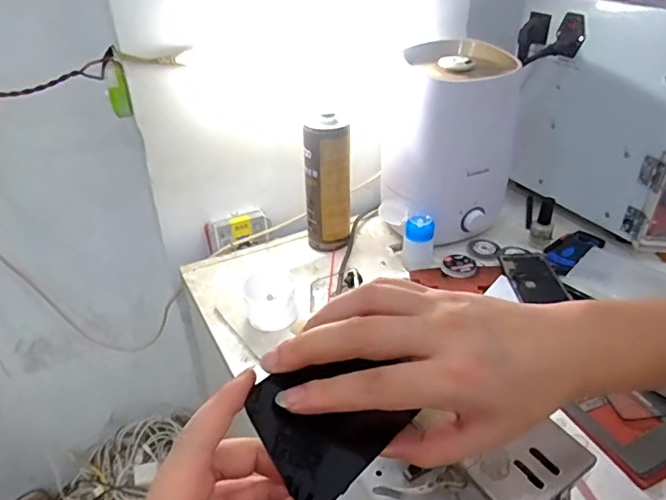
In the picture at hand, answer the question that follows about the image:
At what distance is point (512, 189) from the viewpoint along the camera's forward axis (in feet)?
2.850

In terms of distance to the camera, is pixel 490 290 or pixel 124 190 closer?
pixel 490 290

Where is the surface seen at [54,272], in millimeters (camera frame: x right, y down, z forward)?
(-455, 37, 830)

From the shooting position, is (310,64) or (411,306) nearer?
(411,306)

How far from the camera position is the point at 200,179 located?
0.719 m

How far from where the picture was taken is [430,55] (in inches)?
27.54

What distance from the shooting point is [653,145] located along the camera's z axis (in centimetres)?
66.6

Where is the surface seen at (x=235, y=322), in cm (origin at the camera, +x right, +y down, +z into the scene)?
(-12.0, 8.9, 63.0)

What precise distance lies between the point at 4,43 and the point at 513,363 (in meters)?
0.782

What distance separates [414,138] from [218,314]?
1.099 ft

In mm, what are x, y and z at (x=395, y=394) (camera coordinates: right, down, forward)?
(30, 69, 243)

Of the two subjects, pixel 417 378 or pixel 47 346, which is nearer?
pixel 417 378

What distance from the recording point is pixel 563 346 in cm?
27.2

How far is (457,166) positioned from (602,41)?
253 millimetres

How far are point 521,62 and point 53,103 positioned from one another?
2.098 feet

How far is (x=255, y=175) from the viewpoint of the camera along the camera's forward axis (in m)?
0.734

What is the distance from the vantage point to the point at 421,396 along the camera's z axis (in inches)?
9.57

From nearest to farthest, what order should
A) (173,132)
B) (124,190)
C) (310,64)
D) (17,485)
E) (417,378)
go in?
(417,378) → (173,132) → (310,64) → (124,190) → (17,485)

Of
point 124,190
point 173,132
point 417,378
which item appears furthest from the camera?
point 124,190

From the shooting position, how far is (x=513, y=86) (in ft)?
2.255

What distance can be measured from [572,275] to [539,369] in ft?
1.536

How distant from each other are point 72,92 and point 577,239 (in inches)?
29.71

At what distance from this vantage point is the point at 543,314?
0.287 meters
